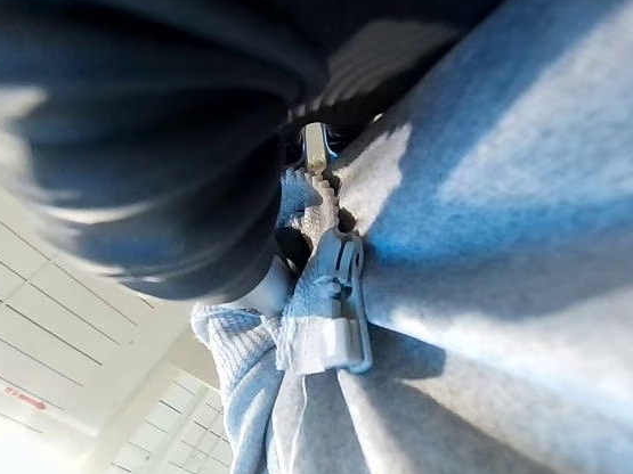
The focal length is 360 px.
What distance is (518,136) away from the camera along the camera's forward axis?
6.3 centimetres

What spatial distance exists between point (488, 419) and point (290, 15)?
0.076 m

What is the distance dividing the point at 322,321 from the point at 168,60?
0.193ft

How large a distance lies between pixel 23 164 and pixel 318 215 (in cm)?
7.1

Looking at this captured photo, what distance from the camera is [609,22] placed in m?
0.059

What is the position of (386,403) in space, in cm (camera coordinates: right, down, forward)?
(1.5, 3.7, 7.9)

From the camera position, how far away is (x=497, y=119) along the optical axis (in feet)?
0.219

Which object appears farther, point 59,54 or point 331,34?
point 331,34

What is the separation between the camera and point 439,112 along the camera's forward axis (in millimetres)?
80

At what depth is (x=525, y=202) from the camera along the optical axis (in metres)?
0.066

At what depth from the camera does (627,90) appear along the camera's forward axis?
0.184 feet

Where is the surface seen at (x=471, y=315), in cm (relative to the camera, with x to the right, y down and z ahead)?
(2.9, 1.5, 6.8)

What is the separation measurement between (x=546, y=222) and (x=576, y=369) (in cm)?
2.6

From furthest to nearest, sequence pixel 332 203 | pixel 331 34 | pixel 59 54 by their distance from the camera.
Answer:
1. pixel 332 203
2. pixel 331 34
3. pixel 59 54

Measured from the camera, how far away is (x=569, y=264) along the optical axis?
0.057 meters

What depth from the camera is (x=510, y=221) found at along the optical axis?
71 millimetres

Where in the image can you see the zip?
(339, 302)

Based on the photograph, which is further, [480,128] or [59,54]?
[480,128]
